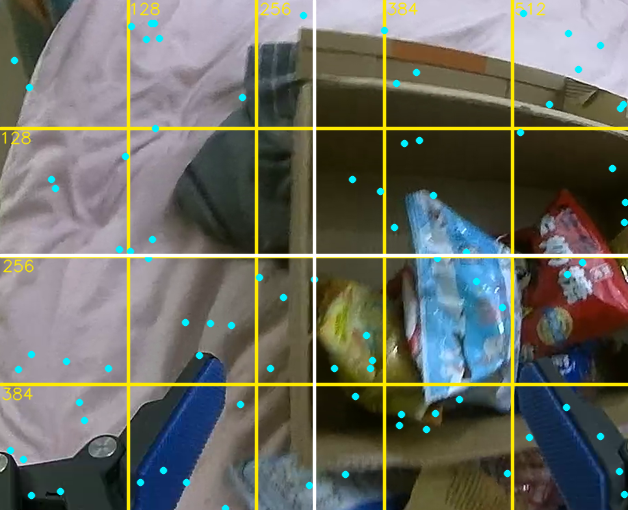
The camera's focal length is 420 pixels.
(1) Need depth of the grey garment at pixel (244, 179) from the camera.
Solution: Approx. 30.1 centimetres.
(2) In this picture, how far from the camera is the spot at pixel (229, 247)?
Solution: Approx. 30.6 centimetres.
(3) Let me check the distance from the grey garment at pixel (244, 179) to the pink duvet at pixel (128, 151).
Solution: Approx. 12.6 centimetres.
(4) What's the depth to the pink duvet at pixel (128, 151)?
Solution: Approx. 34.0 centimetres.
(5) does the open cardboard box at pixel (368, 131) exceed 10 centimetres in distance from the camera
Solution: Yes.
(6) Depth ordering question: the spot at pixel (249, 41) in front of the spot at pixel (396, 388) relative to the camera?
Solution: No.
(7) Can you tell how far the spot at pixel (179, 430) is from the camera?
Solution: Approx. 8.6 centimetres.
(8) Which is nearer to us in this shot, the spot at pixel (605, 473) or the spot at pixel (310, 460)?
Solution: The spot at pixel (605, 473).
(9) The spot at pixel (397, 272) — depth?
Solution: Approx. 26.3 centimetres.
